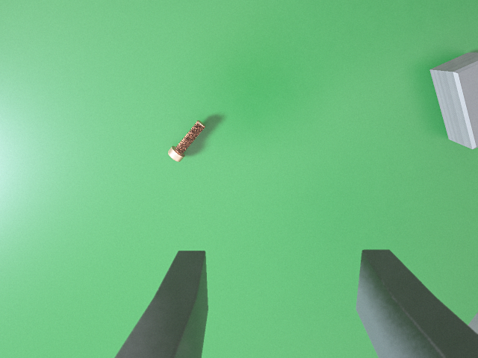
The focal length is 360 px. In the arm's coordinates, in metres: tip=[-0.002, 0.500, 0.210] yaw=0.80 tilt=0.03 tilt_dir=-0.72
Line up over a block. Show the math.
Block: at (458, 98)
Spot straight below the gripper: (261, 161)
Error right in the image ≈ 0.096 m
Error up in the image ≈ 0.040 m
Image right, in the arm's axes = (cos(yaw), sin(yaw)) = (cos(0.80), sin(0.80)) = (0.697, 0.717)
Image up, in the arm's axes = (-sin(yaw), cos(yaw)) = (-0.717, 0.697)
Move = error right × image right + error up × image up = 0.096 × (0.697, 0.717) + 0.040 × (-0.717, 0.697) = (0.038, 0.097) m
Goal = tip + move = (-0.002, 0.500) + (0.038, 0.097) = (0.036, 0.597) m
Distance to move = √(0.038² + 0.097²) = 0.104 m
Lined up before the move (within 0.02 m)? 0.104 ≥ 0.02, so no
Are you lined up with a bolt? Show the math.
Bolt: at (186, 142)
Spot straight below the gripper: (261, 161)
Error right in the image ≈ -0.044 m
Error up in the image ≈ 0.015 m
Image right, in the arm's axes = (cos(yaw), sin(yaw)) = (cos(0.80), sin(0.80)) = (0.697, 0.717)
Image up, in the arm's axes = (-sin(yaw), cos(yaw)) = (-0.717, 0.697)
Move = error right × image right + error up × image up = -0.044 × (0.697, 0.717) + 0.015 × (-0.717, 0.697) = (-0.041, -0.021) m
Goal = tip + move = (-0.002, 0.500) + (-0.041, -0.021) = (-0.043, 0.479) m
Distance to move = √((-0.041)² + (-0.021)²) = 0.046 m
Lined up (within 0.02 m)? 0.046 ≥ 0.02, so no
